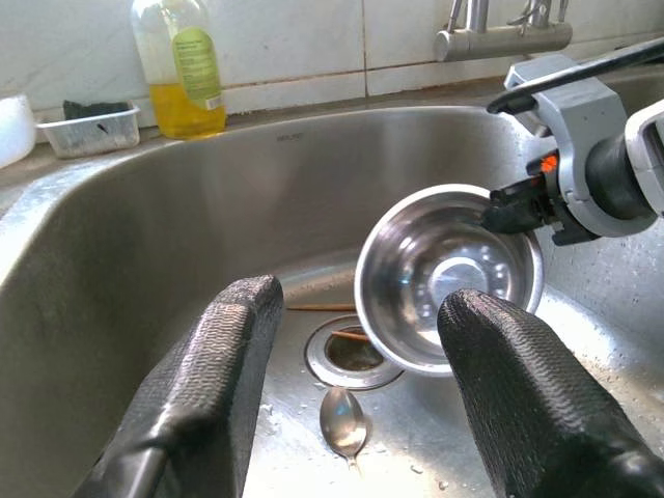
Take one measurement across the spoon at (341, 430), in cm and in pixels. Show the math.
Actual span ≈ 3.5 cm
Opposite edges: (322, 430), (366, 430)
Span in pixels = 366 - 322 = 44 px
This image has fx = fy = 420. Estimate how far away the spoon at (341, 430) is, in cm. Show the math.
Distance = focal length × actual span / span in pixels = 420 × 3.5 / 44 = 33.4 cm
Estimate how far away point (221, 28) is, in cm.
43.7
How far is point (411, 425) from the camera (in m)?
0.34
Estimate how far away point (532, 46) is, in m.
0.45
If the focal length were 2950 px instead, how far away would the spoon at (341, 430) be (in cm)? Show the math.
Distance = focal length × actual span / span in pixels = 2950 × 3.5 / 44 = 234.7 cm
